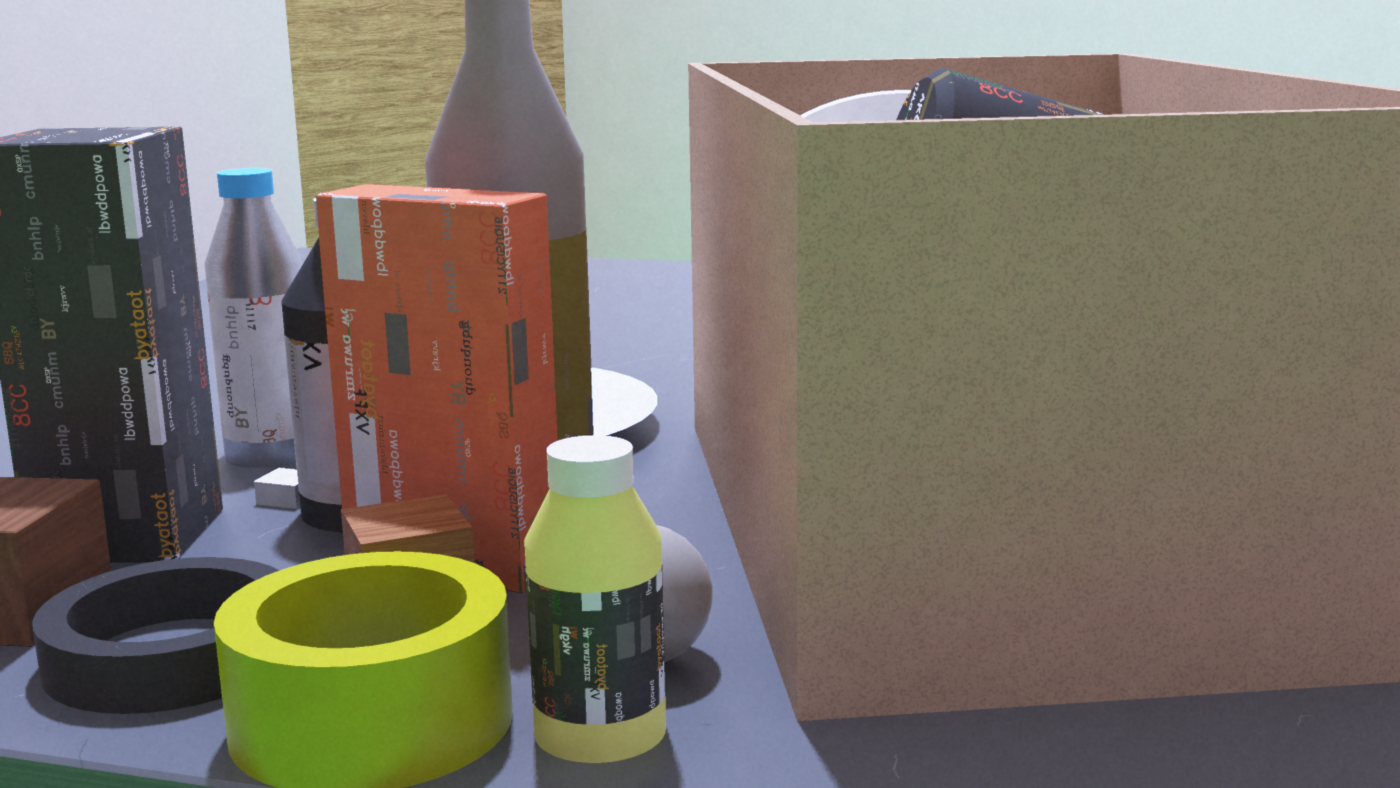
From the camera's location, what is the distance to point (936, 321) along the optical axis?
1.733 feet

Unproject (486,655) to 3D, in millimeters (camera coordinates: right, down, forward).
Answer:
(-76, 93, 538)

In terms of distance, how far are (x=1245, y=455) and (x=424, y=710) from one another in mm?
309

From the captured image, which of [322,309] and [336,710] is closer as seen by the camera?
[336,710]

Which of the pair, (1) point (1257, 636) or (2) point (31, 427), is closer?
(1) point (1257, 636)

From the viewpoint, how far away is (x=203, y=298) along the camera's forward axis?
1.34 meters

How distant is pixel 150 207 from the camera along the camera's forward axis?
0.70m

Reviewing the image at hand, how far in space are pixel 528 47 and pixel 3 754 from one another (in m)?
0.38

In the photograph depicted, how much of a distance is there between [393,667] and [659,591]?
0.10 meters

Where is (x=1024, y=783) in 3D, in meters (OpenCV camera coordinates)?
(0.111, 0.134, 0.518)

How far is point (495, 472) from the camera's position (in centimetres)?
67.3

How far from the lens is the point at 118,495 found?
2.361ft

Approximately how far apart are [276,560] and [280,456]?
15.2 cm

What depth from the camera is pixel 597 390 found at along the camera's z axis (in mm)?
977

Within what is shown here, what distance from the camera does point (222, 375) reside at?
33.89 inches

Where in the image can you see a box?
(443, 354)

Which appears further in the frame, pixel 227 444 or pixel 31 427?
pixel 227 444

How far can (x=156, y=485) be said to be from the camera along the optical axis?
0.72 m
